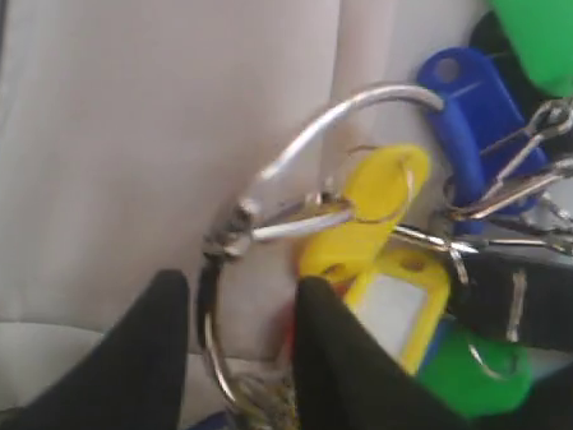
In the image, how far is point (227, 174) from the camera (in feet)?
0.521

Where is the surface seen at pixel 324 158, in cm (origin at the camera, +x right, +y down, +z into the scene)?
(1.0, -1.5, 16.6)

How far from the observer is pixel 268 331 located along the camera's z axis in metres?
0.169

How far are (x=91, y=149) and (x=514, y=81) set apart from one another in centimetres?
11.4

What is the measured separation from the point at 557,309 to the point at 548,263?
1.2 cm

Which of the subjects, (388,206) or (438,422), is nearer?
(438,422)

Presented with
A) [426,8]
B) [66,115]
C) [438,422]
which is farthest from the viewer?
[426,8]

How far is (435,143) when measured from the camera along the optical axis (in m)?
0.180

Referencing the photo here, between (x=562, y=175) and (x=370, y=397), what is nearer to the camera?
(x=370, y=397)

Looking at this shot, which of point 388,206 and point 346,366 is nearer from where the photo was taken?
point 346,366

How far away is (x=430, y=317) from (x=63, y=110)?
106 mm

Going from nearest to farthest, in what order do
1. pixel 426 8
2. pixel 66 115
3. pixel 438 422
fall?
pixel 438 422, pixel 66 115, pixel 426 8

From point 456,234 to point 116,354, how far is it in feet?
0.374

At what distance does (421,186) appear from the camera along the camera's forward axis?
18.0cm

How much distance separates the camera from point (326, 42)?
160 mm

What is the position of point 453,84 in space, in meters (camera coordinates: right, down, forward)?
(0.046, -0.036, 0.174)

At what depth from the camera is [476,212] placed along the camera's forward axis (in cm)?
17.2

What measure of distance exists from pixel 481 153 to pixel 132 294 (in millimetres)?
100

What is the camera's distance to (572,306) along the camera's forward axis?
0.542 ft

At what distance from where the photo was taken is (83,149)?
15.8 cm

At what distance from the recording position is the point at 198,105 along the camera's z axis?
15.6 centimetres

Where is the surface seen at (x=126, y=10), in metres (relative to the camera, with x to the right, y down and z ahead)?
(-0.040, -0.051, 0.151)
